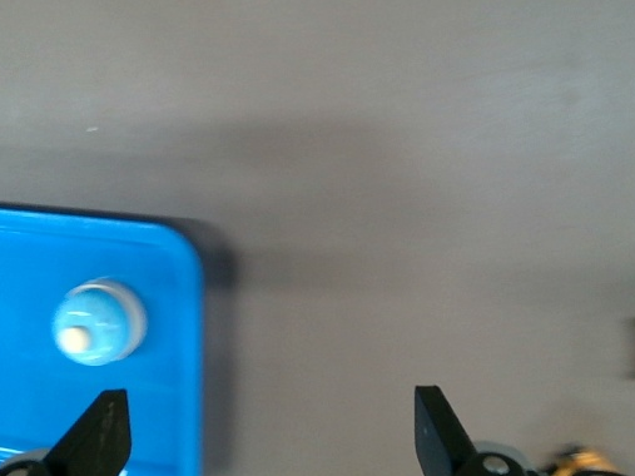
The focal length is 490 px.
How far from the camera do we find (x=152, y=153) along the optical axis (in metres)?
0.350

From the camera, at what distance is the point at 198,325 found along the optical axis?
0.341m

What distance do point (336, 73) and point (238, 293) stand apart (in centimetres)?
17.3

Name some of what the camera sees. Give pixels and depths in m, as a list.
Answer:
- bell (98, 322): 0.345 m

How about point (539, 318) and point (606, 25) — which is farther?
point (539, 318)

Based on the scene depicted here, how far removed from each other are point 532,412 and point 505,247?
0.123 metres

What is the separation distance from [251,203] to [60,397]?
242 mm

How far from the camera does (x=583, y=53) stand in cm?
29.4

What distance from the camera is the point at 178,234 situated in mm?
329

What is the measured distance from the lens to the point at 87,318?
0.344 metres

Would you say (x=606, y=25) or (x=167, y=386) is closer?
(x=606, y=25)

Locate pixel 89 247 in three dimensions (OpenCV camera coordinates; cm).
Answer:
(-17.7, 0.7, 37.1)

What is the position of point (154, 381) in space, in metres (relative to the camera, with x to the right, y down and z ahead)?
(-0.131, 0.115, 0.390)

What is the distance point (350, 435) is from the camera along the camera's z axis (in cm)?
37.6

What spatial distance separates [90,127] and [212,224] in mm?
117

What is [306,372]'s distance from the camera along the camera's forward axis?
0.370m

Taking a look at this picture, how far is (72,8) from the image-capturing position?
335 mm

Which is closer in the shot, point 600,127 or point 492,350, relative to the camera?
point 600,127
